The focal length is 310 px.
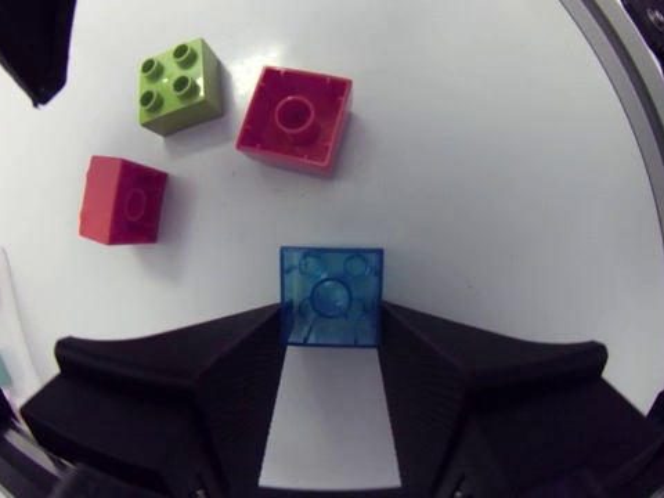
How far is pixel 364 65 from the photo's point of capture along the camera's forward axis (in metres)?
0.112

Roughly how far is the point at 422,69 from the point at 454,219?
0.207 ft

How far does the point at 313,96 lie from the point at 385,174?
3.9 cm

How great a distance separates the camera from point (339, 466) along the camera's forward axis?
122mm

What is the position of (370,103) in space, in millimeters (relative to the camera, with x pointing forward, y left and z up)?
(113, -15, 57)

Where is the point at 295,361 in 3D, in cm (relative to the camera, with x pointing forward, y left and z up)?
(12.0, 1.5, -4.6)

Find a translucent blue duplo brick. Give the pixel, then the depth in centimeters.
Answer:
(332, 288), 9.7 centimeters

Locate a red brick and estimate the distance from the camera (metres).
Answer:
(123, 199), 0.096 metres

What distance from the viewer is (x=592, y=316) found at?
0.111 metres

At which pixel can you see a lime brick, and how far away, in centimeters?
[179,86], 9.8 centimeters

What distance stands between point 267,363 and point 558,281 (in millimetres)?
121

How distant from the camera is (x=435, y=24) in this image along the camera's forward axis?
0.356ft

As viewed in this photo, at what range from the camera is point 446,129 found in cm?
11.1

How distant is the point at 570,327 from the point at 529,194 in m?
0.066

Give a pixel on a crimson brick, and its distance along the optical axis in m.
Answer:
(295,118), 0.100 m

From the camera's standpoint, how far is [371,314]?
0.098 m

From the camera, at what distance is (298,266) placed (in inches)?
3.85

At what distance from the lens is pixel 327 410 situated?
12.0cm
